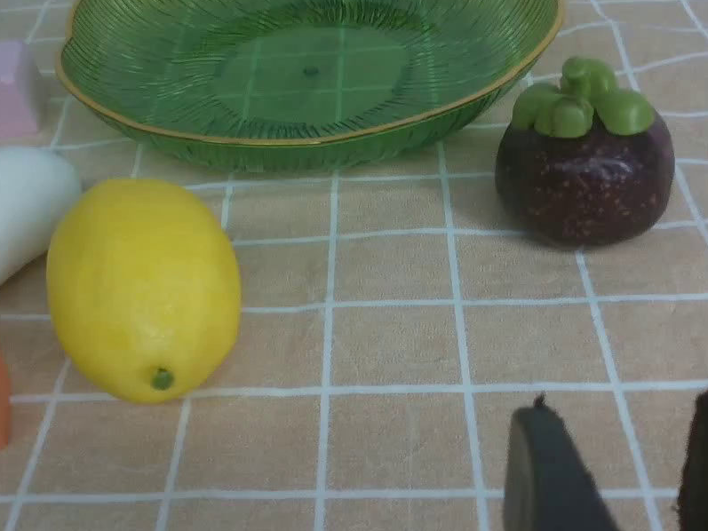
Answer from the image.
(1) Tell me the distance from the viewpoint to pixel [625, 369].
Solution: 27.5 centimeters
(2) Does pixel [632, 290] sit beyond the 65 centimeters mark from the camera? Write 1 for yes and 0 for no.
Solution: 0
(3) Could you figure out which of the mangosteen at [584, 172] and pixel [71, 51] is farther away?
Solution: pixel [71, 51]
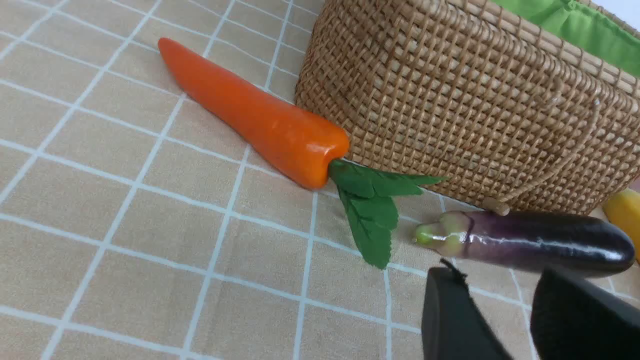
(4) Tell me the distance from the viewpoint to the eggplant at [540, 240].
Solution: 29.3 centimeters
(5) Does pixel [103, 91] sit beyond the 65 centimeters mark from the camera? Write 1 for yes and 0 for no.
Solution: 0
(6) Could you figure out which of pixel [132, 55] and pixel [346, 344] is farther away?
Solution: pixel [132, 55]
